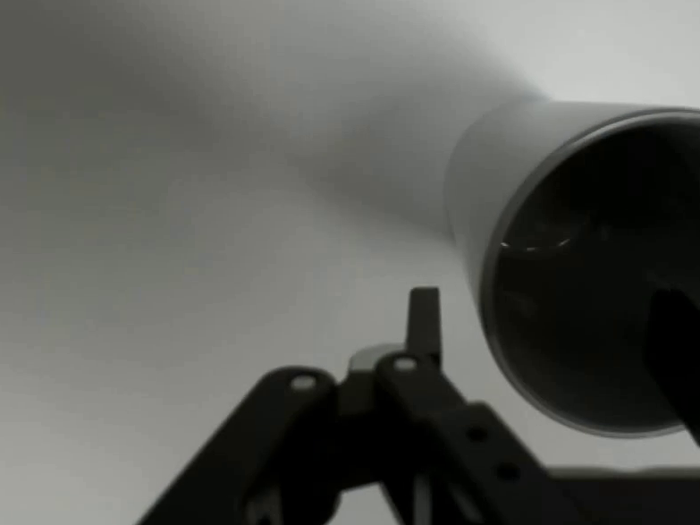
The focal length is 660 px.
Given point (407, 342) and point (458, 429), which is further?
point (407, 342)

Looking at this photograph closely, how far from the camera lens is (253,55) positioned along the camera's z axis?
0.25 meters

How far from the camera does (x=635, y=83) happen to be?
248 mm

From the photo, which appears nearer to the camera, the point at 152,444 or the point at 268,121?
the point at 268,121

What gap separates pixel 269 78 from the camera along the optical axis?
249mm

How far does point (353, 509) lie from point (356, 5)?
22.1cm

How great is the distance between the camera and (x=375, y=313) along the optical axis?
0.28 m

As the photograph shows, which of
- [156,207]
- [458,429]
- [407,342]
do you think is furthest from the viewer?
[156,207]

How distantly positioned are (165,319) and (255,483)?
7.69 inches

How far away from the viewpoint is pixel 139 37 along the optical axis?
0.24 metres

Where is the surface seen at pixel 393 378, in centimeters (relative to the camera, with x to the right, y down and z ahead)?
(0.8, 2.1, 11.9)

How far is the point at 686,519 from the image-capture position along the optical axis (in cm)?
8.4

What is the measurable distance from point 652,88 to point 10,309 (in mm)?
270

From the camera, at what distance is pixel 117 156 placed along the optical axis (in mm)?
259

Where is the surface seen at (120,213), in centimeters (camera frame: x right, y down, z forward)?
(-8.8, -1.9, 26.6)

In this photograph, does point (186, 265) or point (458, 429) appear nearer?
point (458, 429)

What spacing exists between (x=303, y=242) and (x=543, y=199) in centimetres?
9.8

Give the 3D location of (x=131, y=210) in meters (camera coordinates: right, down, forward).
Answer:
(-0.083, -0.020, 0.265)

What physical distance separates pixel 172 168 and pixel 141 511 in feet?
0.52

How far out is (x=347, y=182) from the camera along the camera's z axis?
261 millimetres

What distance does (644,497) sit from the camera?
88 mm

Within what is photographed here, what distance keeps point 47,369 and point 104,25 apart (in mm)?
140

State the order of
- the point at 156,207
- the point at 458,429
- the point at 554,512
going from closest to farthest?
the point at 554,512 → the point at 458,429 → the point at 156,207
